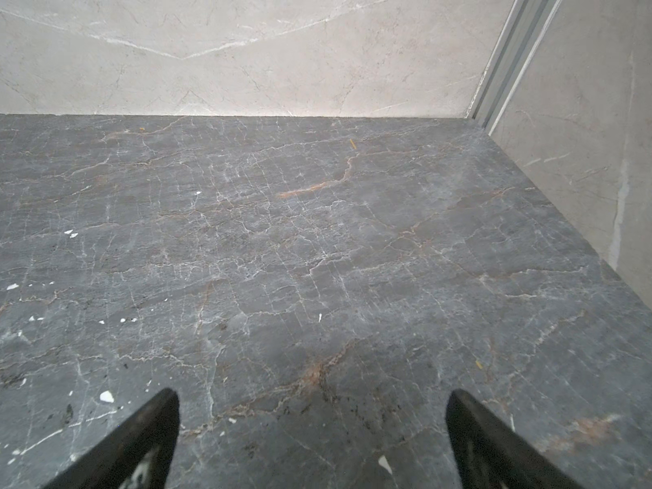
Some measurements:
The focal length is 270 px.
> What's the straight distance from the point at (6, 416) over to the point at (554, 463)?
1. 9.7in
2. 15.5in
1
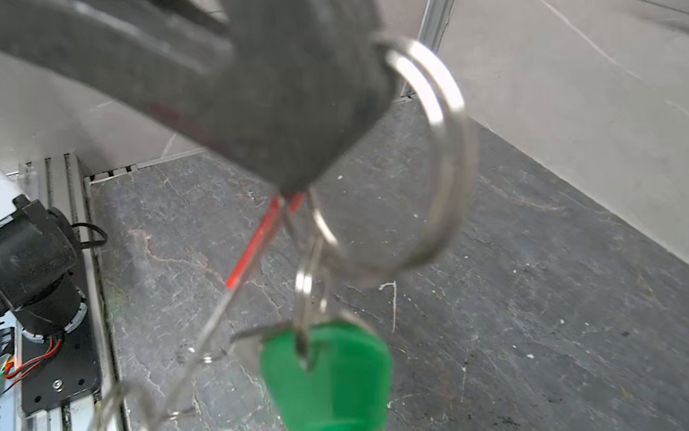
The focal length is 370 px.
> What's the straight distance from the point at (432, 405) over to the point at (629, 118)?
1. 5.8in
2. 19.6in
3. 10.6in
2
